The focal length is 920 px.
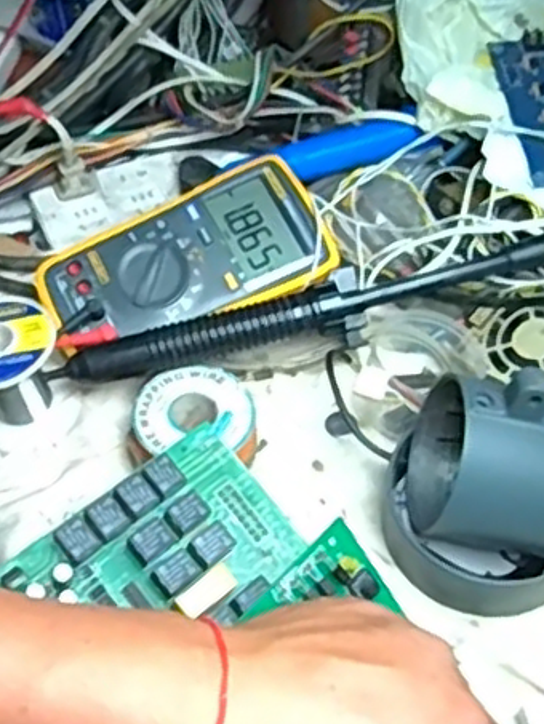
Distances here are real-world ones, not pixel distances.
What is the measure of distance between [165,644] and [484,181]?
403mm

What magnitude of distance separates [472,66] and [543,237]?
147mm

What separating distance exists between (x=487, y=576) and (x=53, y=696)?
10.18 inches

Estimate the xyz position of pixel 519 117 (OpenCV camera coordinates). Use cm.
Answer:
(15.8, -15.6, 59.4)

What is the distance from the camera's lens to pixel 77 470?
1.690 ft

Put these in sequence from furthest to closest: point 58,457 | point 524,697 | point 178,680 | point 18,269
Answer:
1. point 18,269
2. point 58,457
3. point 524,697
4. point 178,680

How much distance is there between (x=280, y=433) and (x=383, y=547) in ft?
0.298

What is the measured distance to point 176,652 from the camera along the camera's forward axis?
287mm

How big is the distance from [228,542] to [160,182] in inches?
12.32

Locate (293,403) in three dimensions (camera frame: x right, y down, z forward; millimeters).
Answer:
(13, 25, 555)

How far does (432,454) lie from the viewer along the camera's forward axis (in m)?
0.489

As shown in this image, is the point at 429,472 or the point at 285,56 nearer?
the point at 429,472

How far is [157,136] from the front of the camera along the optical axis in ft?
2.189

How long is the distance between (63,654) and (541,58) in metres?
0.516

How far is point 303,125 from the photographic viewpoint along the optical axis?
66.2 centimetres

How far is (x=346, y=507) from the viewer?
0.513 m

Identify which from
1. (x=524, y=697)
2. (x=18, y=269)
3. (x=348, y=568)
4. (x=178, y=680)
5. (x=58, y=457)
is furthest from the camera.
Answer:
(x=18, y=269)

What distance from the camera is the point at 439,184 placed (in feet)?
2.074

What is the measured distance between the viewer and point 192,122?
66.9 cm

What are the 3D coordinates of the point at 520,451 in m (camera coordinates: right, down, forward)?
(0.115, 0.042, 0.430)

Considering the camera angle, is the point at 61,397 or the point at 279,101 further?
the point at 279,101

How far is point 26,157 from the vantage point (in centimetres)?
65.1

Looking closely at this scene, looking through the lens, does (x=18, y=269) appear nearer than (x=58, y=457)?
No
